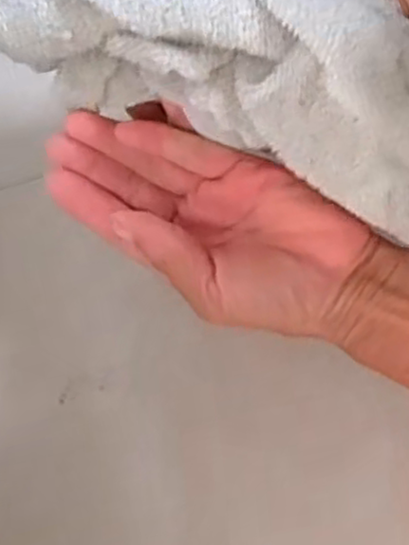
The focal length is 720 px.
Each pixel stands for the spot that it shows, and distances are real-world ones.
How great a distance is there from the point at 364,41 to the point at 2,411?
11.51 inches

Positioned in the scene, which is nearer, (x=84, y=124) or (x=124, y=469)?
(x=84, y=124)

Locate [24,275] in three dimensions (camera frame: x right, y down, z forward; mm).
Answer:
(-107, 1, 443)

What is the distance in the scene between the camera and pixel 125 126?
318 millimetres

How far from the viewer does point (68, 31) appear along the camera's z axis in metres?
0.289

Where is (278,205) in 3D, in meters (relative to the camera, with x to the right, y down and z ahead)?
(0.033, -0.030, 0.323)

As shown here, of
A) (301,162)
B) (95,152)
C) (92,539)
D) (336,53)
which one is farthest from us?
(92,539)

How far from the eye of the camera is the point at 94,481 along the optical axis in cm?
41.8

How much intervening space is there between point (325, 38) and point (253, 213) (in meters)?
0.098

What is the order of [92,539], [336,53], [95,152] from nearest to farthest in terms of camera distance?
[336,53], [95,152], [92,539]

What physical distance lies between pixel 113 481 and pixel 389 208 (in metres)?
0.224

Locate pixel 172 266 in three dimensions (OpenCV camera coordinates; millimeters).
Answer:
(-14, -3, 319)

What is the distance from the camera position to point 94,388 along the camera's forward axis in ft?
1.406

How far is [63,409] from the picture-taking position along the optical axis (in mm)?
428

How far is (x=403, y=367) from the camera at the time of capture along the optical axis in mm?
309

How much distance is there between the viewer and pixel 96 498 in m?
0.415

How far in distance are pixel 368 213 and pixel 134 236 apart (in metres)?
0.102

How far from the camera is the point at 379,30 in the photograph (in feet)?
0.864

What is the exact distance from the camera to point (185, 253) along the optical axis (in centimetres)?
31.6

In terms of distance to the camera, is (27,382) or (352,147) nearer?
(352,147)

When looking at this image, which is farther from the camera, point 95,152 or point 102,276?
point 102,276

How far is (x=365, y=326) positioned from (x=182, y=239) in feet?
0.289
